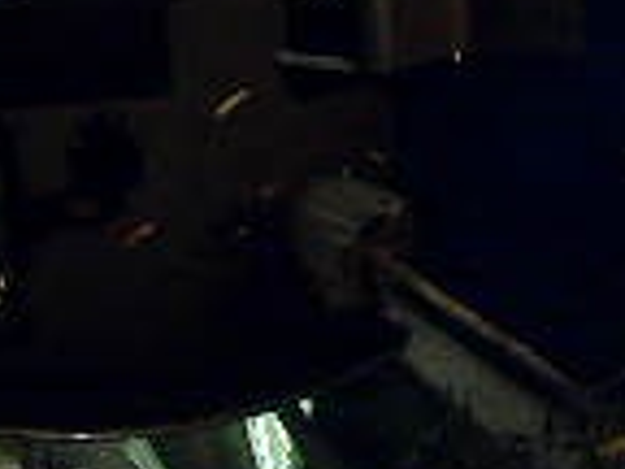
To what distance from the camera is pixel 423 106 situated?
1373 millimetres

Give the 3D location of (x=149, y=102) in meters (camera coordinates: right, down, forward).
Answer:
(-0.531, -0.404, 0.922)

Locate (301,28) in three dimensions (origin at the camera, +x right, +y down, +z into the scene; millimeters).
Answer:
(-6, -769, 1091)

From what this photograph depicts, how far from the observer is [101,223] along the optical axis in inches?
41.93

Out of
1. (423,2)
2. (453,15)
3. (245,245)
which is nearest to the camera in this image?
(423,2)

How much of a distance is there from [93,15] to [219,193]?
82.1 cm

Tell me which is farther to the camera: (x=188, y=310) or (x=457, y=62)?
(x=188, y=310)

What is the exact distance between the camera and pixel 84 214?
1011 mm

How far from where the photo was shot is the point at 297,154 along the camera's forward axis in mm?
1397

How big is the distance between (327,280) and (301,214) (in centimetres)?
27.0

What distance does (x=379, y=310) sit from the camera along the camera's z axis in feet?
5.11

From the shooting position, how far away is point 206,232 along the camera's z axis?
1337mm

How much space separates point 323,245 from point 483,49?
2.894ft

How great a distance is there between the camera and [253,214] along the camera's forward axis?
143.3 centimetres

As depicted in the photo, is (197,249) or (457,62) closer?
(457,62)

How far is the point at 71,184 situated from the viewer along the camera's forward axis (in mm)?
922

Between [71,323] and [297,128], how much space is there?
107.6 centimetres

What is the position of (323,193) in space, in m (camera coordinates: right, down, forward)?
(0.046, -0.165, 1.390)

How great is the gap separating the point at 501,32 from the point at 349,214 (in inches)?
32.01

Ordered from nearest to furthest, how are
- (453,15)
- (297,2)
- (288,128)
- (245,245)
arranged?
(453,15), (297,2), (288,128), (245,245)

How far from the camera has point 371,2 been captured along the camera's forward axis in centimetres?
68.5

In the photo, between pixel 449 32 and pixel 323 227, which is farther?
pixel 323 227

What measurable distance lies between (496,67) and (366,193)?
2.209 ft
